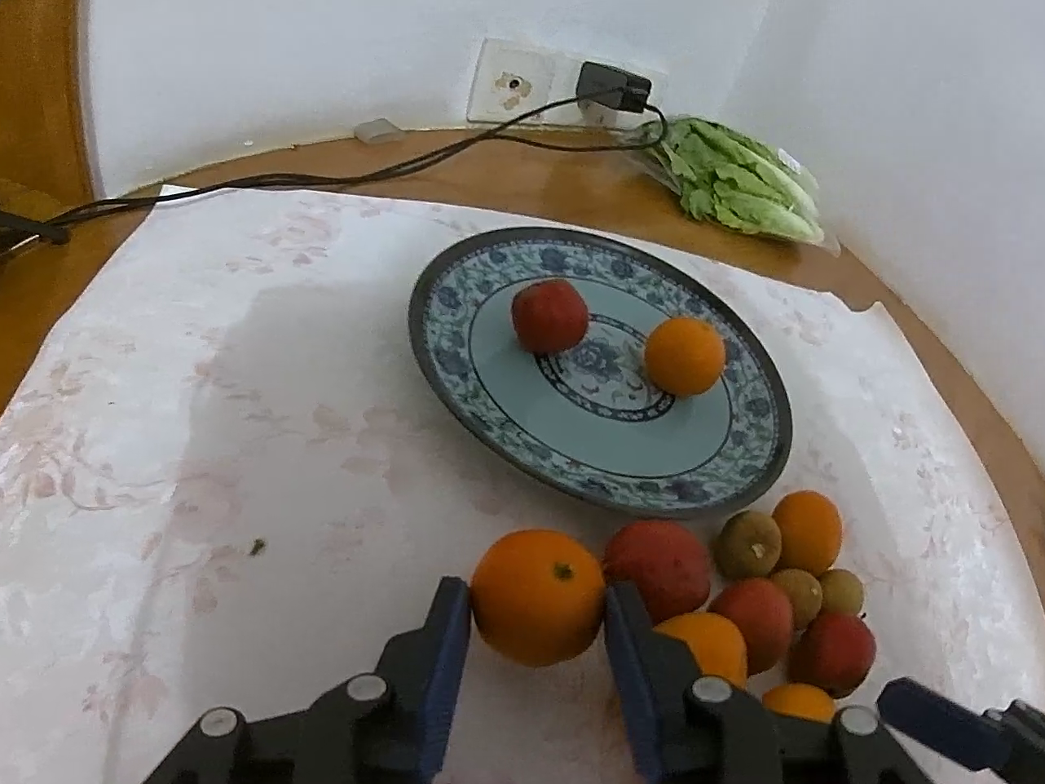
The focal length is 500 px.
[request] how wide would u say the red fruit @ 551,318 is
a. 6.3 cm
b. 3.1 cm
[reply] b.
[request] which one is more distant the large orange @ 537,583 or the blue-patterned plate
a. the large orange
b. the blue-patterned plate
[reply] b.
[request] distance from camera to the red fruit @ 551,318?
a. 9.6 cm
b. 19.1 cm
c. 4.9 cm
[reply] b.
